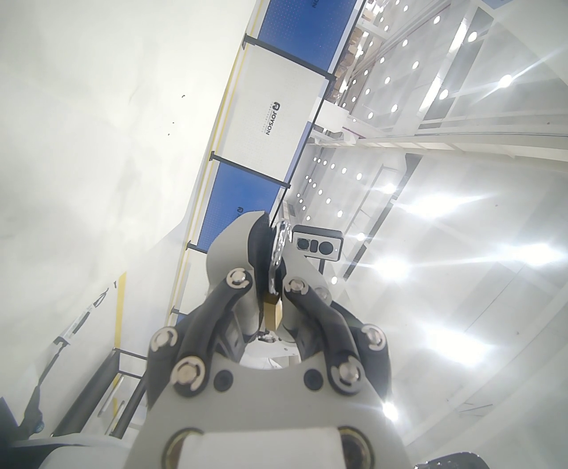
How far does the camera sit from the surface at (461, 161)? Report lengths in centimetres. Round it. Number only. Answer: 417
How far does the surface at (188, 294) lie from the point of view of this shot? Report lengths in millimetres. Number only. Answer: 3902
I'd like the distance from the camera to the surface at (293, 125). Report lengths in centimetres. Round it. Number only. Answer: 275
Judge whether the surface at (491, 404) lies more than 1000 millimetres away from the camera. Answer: yes
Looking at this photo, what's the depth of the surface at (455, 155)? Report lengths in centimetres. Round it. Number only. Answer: 432
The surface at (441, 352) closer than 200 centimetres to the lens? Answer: no
